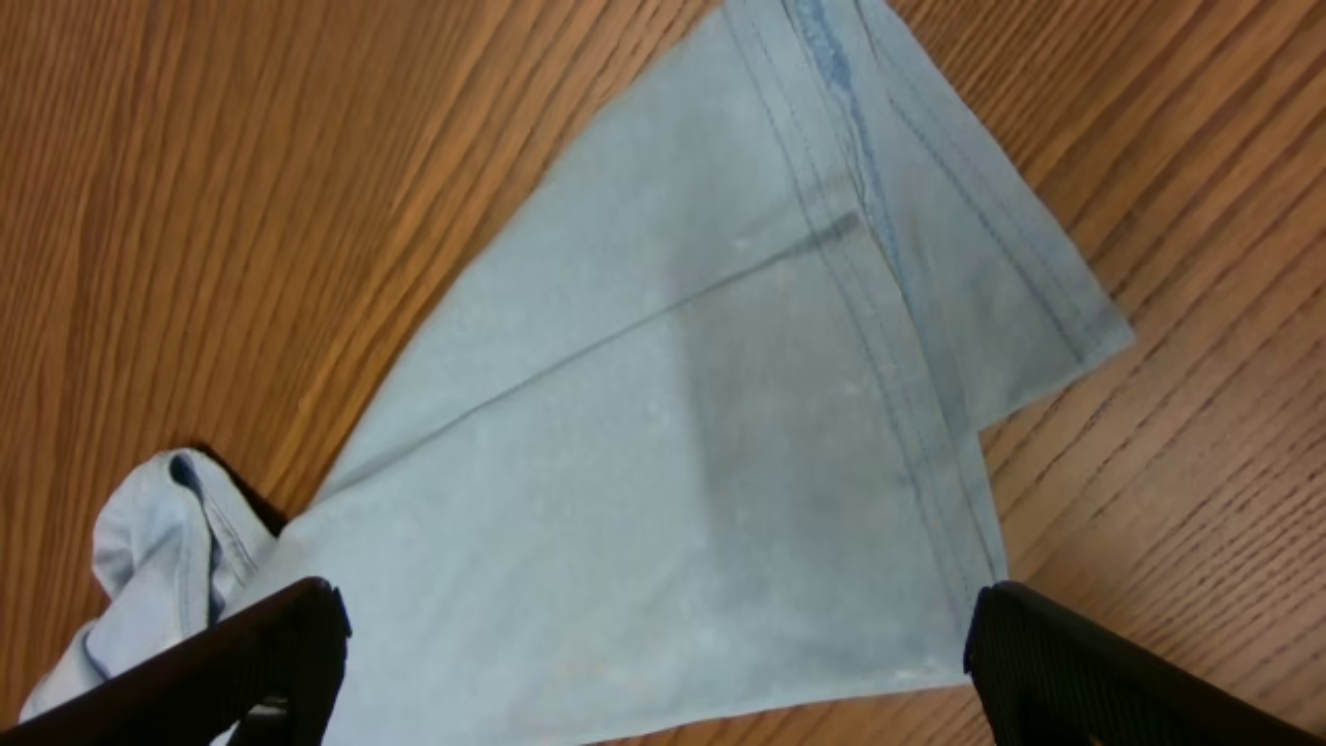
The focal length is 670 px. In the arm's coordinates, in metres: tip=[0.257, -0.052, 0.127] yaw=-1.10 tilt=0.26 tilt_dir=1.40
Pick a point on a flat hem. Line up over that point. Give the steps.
Flat hem: pixel (906, 394)
Going straight down, the gripper lands at: (746, 368)
Gap right in the picture ≈ 0.051 m
Gap up in the picture ≈ -0.004 m
Picture right, in the arm's axes = (cos(yaw), sin(yaw)) = (cos(-1.10), sin(-1.10)) = (0.454, -0.891)
Picture up, in the arm's axes = (-sin(yaw), cos(yaw)) = (0.891, 0.454)
Move = gap right * picture right + gap up * picture up = 0.051 * (0.454, -0.891) + (-0.004) * (0.891, 0.454) = (0.020, -0.047) m
Goal = tip + move = (0.257, -0.052) + (0.020, -0.047) = (0.277, -0.099) m
Distance to move = sqrt(0.020^2 + (-0.047)^2) = 0.051 m
Lined up before the move (within 0.02 m)? 0.051 >= 0.02, so no
